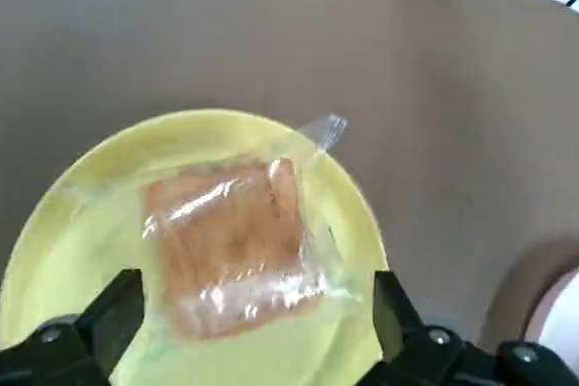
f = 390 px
How much up or down, in tool terms, separates the jaws' aim from the yellow plate near (76, 242)? (Unit: cm) Leave out the unit. Count down as positive. -0.1
Please report the left/right offset of the yellow plate near (76, 242) from the gripper. (Unit: cm) Leave out the unit. Use signs: + is right. -9.3
How far does the camera sit from the yellow plate near (76, 242)? (Unit: cm) Leave out the unit. 19.0
